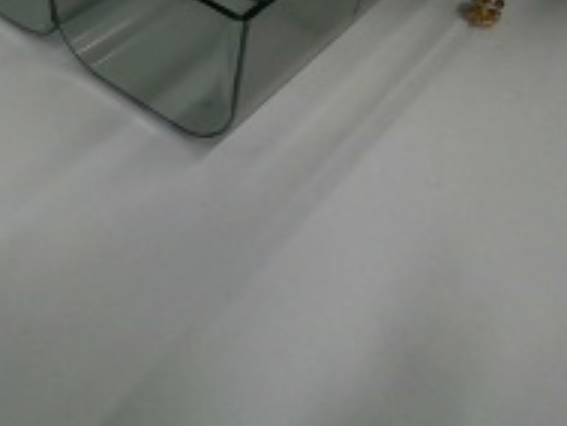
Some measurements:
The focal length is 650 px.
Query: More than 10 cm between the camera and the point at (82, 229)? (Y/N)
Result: Y.
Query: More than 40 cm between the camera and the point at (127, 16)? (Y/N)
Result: N.
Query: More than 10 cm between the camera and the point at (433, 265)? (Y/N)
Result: Y.
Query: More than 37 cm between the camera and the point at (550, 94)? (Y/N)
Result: N.
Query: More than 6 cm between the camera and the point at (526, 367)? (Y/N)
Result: Y.
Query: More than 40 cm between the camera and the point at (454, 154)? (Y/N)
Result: N.
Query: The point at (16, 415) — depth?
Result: 12.5 cm.
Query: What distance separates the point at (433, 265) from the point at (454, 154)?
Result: 3.9 cm.
